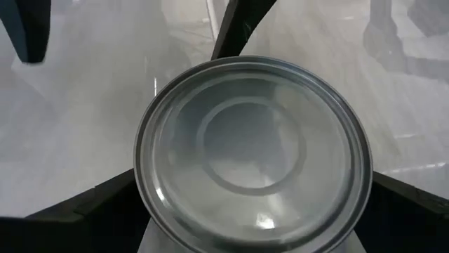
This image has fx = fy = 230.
What is the fingertip distance to the silver-topped tin at (253, 161) in centimetres? Answer: 3.2 cm
